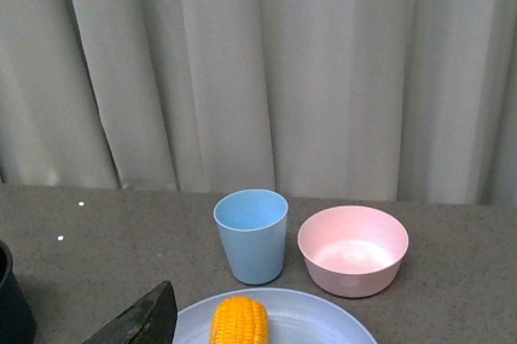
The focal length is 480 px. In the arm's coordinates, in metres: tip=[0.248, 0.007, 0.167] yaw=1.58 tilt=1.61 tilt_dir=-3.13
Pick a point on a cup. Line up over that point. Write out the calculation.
Cup: at (250, 234)
Spot straight below the gripper: below the picture
Error right in the picture ≈ -0.089 m
Error up in the picture ≈ 0.320 m
Picture right, in the arm's axes = (cos(yaw), sin(yaw)) = (cos(1.58), sin(1.58)) = (-0.009, 1.000)
Picture up, in the arm's axes = (-sin(yaw), cos(yaw)) = (-1.000, -0.009)
Move = error right * picture right + error up * picture up = -0.089 * (-0.009, 1.000) + 0.320 * (-1.000, -0.009) = (-0.319, -0.092) m
Target = tip + move = (0.248, 0.007) + (-0.319, -0.092) = (-0.071, -0.085) m
Length of the move = sqrt((-0.319)^2 + (-0.092)^2) = 0.332 m
Lined up before moving (within 0.02 m)? 0.332 >= 0.02, so no
